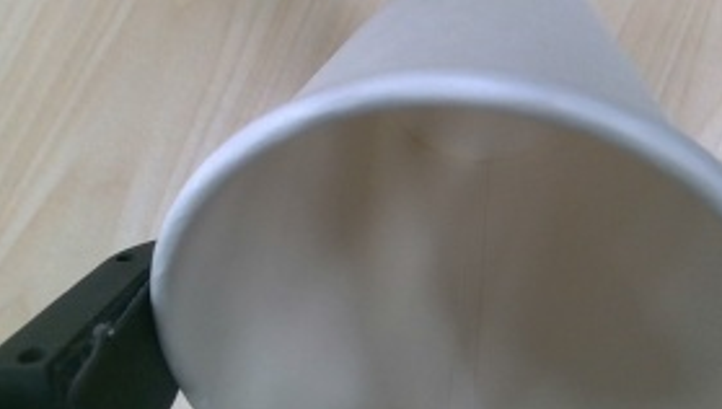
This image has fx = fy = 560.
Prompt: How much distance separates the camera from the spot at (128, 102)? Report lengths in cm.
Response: The spot at (128, 102) sits about 19.4 centimeters away.

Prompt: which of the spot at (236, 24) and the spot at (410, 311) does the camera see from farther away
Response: The farther one is the spot at (236, 24).

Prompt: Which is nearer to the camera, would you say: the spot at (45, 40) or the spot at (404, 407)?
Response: The spot at (404, 407) is closest.

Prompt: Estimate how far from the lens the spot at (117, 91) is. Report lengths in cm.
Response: 19.5 centimeters, roughly.

